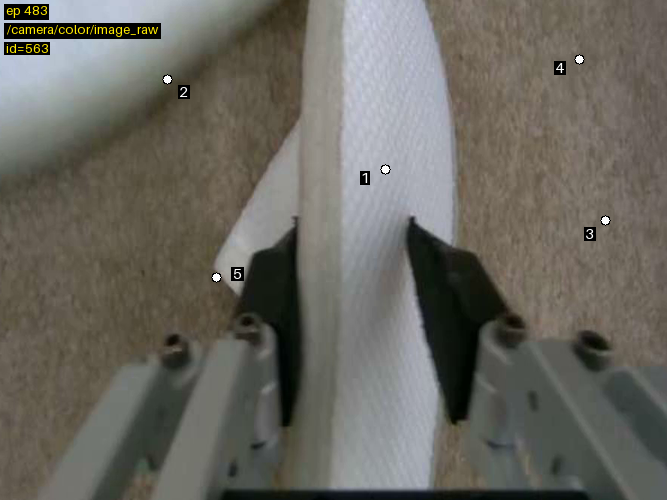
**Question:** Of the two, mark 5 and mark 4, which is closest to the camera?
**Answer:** I'd say mark 5.

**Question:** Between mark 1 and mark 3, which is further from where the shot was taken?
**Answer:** I'd go with mark 3.

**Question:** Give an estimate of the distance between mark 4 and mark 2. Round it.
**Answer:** Approximately 0.26 meters.

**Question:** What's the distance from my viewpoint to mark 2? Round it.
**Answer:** Its depth is about 0.14 meters.

